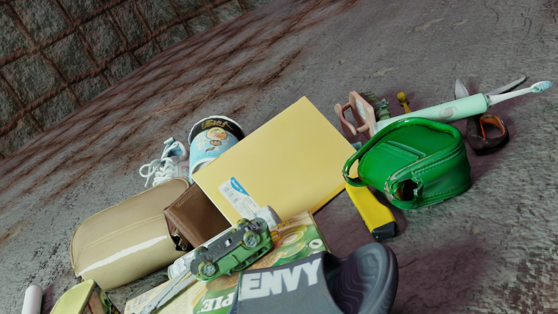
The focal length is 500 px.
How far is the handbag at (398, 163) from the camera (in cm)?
58.5
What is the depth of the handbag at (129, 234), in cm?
73.6
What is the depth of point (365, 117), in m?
0.76
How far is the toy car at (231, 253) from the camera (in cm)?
50.9
